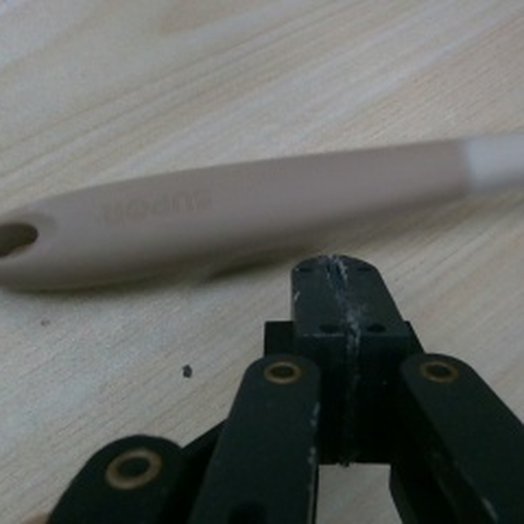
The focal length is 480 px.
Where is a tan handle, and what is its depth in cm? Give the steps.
Pixel: (103, 234)
Edges: (205, 168), (222, 256)
Size in the image = sqrt((222 - 205)**2 + (256 - 168)**2) = 90 px
Real size ~ 2.1 cm
Depth = focal length * real size / size in the image = 480 * 2.1 / 90 = 11.2 cm
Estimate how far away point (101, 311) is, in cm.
11.7
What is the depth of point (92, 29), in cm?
13.7
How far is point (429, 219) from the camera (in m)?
0.135
